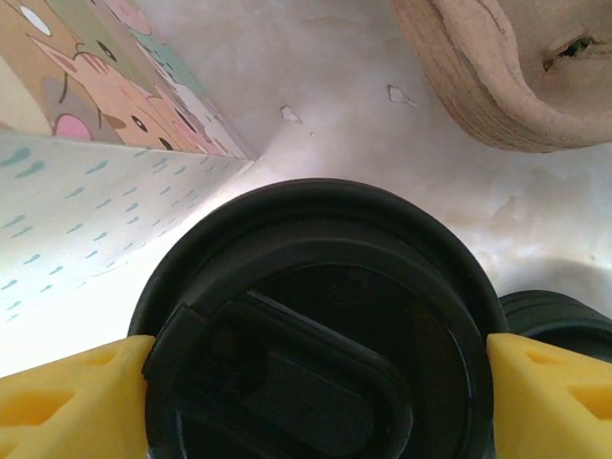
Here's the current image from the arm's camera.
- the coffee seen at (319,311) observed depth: 8.8 cm
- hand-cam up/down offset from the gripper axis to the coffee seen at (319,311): Up: 1.2 cm
